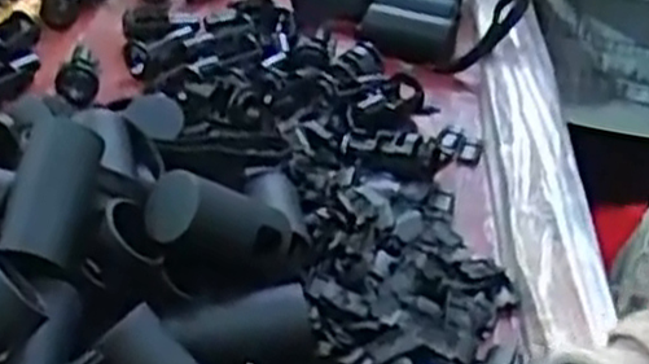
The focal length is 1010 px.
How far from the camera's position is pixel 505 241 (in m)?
0.530

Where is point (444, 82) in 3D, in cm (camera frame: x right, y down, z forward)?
(8.1, -6.7, 68.4)

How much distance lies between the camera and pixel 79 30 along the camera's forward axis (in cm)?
71.6

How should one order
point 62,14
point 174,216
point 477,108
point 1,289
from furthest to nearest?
point 62,14, point 477,108, point 174,216, point 1,289

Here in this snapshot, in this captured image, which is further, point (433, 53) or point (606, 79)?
point (606, 79)

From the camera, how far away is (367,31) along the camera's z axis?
2.335 feet

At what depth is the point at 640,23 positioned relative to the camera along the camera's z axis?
0.770 m

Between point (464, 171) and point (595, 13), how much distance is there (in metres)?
0.259

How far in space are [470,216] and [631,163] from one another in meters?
0.355

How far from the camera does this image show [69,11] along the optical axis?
2.365 feet

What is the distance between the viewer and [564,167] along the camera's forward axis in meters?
0.579

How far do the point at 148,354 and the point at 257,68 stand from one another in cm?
31.0

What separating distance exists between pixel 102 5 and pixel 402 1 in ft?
0.746

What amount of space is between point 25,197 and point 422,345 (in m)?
0.179

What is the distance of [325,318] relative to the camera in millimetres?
448

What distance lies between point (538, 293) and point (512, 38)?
0.261 meters

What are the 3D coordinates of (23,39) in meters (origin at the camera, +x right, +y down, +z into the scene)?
(-0.207, -0.098, 0.686)

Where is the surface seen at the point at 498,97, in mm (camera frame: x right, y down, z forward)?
(110, -53, 643)

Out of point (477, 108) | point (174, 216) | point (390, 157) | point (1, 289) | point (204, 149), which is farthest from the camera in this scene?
point (477, 108)

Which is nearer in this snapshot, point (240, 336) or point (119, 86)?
point (240, 336)

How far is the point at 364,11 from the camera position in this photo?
73.2cm

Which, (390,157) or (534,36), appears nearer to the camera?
(390,157)

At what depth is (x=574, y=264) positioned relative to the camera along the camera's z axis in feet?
1.644
